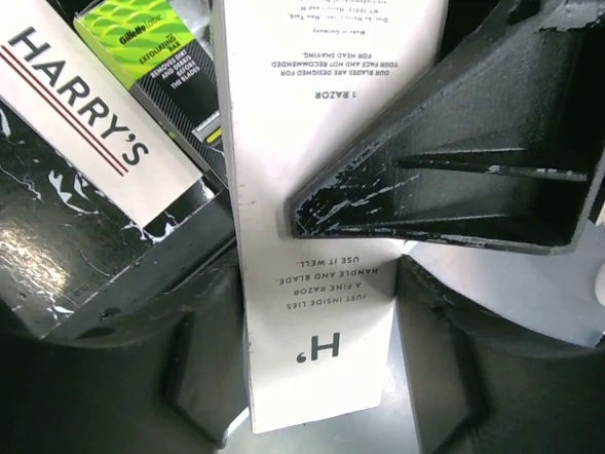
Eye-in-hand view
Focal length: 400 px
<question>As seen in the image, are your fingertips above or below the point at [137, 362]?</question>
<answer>above</answer>
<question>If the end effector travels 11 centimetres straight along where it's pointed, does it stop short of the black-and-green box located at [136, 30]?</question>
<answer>yes</answer>
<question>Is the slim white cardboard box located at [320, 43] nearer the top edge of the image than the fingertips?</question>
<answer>yes</answer>
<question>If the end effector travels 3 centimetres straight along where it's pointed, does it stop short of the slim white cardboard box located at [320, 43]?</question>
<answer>no</answer>
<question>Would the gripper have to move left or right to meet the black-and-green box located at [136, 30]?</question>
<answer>left</answer>
